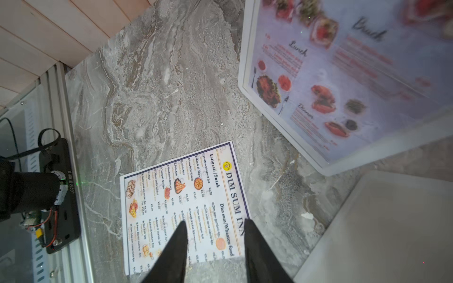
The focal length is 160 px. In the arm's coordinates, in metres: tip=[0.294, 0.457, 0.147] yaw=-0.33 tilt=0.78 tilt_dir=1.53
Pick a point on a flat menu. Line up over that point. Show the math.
Flat menu: pixel (186, 195)
Going straight down, the gripper lands at: (244, 206)
Gap right in the picture ≈ -0.085 m
Gap up in the picture ≈ 0.011 m
Picture right, in the arm's axes = (cos(yaw), sin(yaw)) = (cos(-0.33), sin(-0.33)) = (0.946, -0.324)
Picture up, in the arm's axes = (-sin(yaw), cos(yaw)) = (0.324, 0.946)
Move = gap right × picture right + gap up × picture up = -0.085 × (0.946, -0.324) + 0.011 × (0.324, 0.946) = (-0.077, 0.038) m
Target = tip + move = (0.294, 0.457) + (-0.077, 0.038) = (0.217, 0.495) m
Length of the move = √((-0.077)² + 0.038²) = 0.086 m
Already lined up (within 0.02 m)? 0.086 ≥ 0.02, so no
